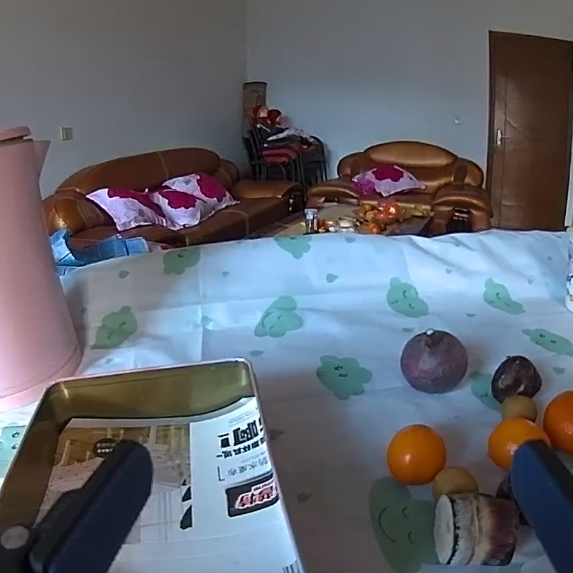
If this photo were flipped left to right, would the dark brown fruit at (434, 361) appear to the right or left of the pink kettle at (5, 338)?
A: right B: left
B
Which side of the dark brown fruit at (434, 361) would I tap, right or left as seen in the image, to move it farther from the pink kettle at (5, 338)?
A: left B: right
A
